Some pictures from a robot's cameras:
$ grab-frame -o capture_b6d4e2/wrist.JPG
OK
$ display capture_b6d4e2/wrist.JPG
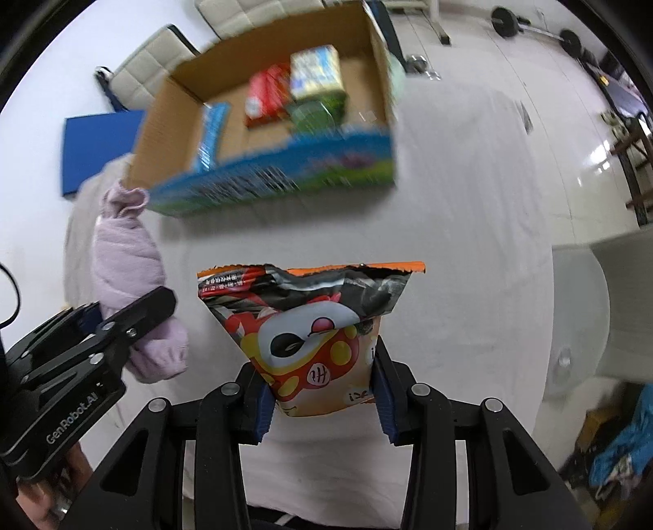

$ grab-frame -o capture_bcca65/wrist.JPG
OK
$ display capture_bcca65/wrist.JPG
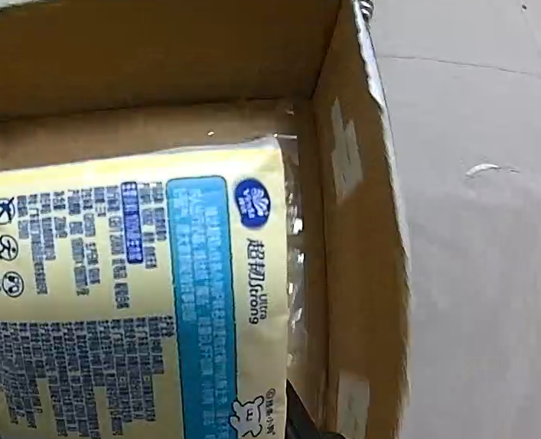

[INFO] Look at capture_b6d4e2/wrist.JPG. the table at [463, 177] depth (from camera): 0.251 metres
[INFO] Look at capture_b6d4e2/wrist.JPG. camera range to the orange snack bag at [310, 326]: 0.072 metres
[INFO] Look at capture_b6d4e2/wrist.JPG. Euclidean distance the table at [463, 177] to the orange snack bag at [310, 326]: 0.276 metres
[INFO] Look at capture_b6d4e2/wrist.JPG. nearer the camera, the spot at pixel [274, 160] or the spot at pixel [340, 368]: The spot at pixel [340, 368]
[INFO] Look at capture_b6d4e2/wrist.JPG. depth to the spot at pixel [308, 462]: 0.278 metres
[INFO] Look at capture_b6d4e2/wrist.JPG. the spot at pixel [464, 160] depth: 0.250 metres
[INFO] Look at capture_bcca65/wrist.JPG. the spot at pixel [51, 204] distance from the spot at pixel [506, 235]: 0.295 metres
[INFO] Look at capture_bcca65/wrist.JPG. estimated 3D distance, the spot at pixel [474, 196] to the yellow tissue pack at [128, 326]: 0.274 metres
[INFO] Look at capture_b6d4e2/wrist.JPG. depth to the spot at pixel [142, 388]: 0.357 metres
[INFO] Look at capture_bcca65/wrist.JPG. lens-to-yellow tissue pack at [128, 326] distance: 0.079 metres
